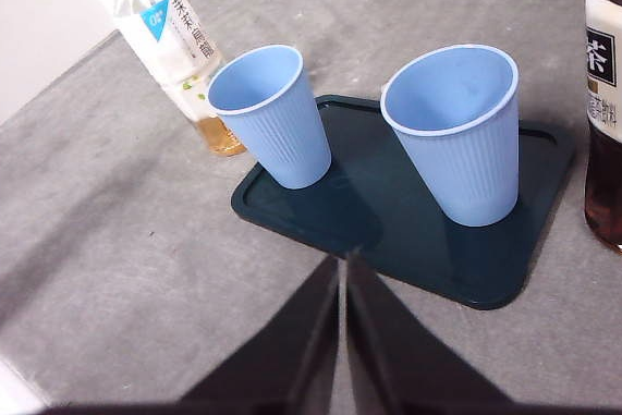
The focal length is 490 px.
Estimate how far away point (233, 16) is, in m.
0.741
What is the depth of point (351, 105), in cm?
48.7
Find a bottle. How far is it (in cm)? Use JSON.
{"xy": [155, 17], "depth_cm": 40.5}
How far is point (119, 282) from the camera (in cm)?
43.5
